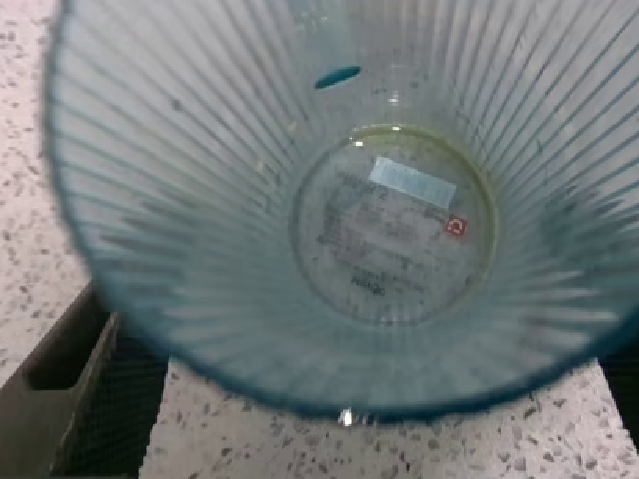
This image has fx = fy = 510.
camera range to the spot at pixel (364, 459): 15cm
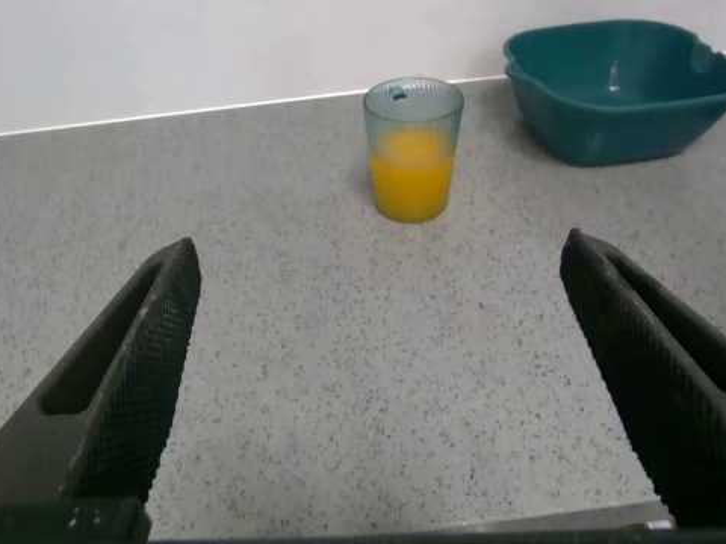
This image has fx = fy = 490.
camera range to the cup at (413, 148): 40cm
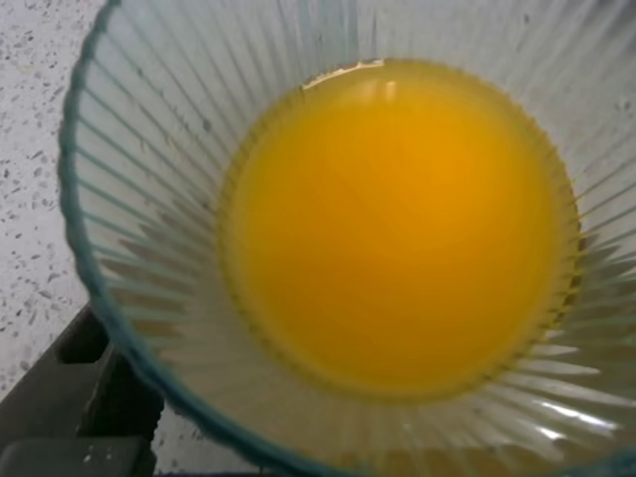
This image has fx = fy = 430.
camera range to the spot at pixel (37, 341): 16cm
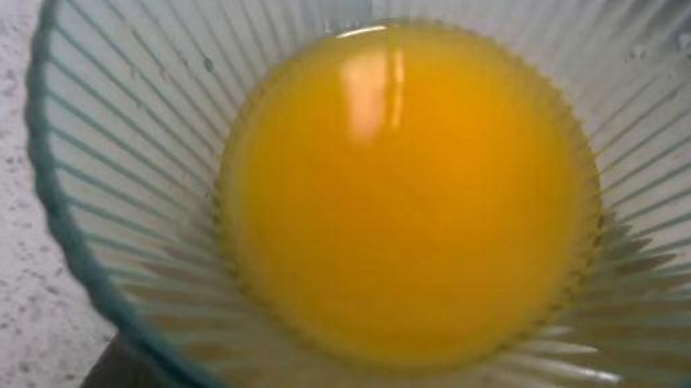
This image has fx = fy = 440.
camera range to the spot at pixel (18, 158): 18cm
